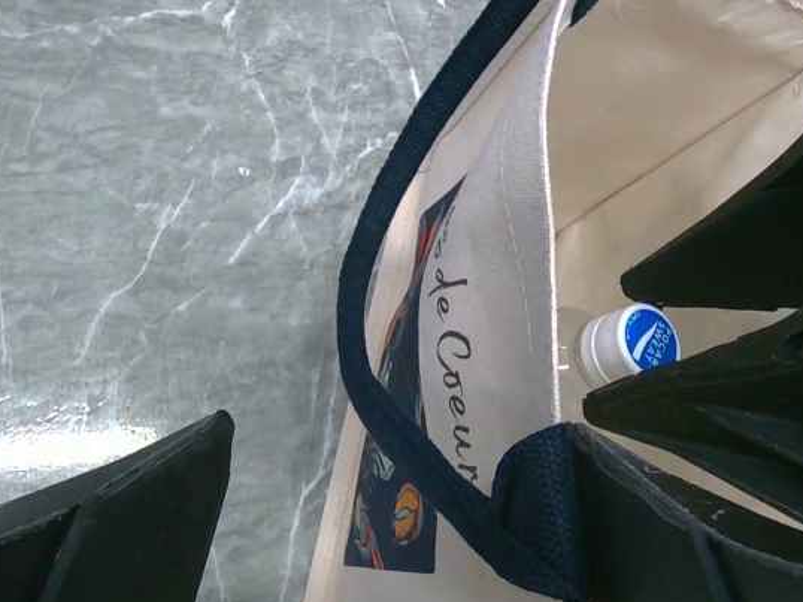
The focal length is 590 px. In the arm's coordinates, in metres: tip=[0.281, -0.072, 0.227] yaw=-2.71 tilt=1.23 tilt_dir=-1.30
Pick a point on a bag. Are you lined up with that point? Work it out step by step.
Bag: pixel (511, 566)
Spot straight below the gripper: (254, 496)
Gap right in the image: about 0.023 m
Gap up in the image: about -0.031 m
Image right, in the arm's axes = (cos(yaw), sin(yaw)) = (cos(-2.71), sin(-2.71)) = (-0.908, -0.418)
Image up, in the arm's axes = (-sin(yaw), cos(yaw)) = (0.418, -0.908)
Move = gap right * image right + gap up * image up = 0.023 * (-0.908, -0.418) + (-0.031) * (0.418, -0.908) = (-0.034, 0.019) m
Goal = tip + move = (0.281, -0.072) + (-0.034, 0.019) = (0.247, -0.053) m
Distance to move = sqrt((-0.034)^2 + 0.019^2) = 0.039 m
Lined up (within 0.02 m)? 0.039 >= 0.02, so no
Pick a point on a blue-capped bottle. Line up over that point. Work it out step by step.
Blue-capped bottle: pixel (603, 350)
Spot straight below the gripper: (254, 496)
Gap right in the image: about 0.086 m
Gap up in the image: about 0.040 m
Image right, in the arm's axes = (cos(yaw), sin(yaw)) = (cos(-2.71), sin(-2.71)) = (-0.908, -0.418)
Image up, in the arm's axes = (-sin(yaw), cos(yaw)) = (0.418, -0.908)
Move = gap right * image right + gap up * image up = 0.086 * (-0.908, -0.418) + 0.040 * (0.418, -0.908) = (-0.061, -0.072) m
Goal = tip + move = (0.281, -0.072) + (-0.061, -0.072) = (0.220, -0.144) m
Distance to move = sqrt((-0.061)^2 + (-0.072)^2) = 0.094 m
Lined up to begin with (within 0.02 m)? 0.094 >= 0.02, so no
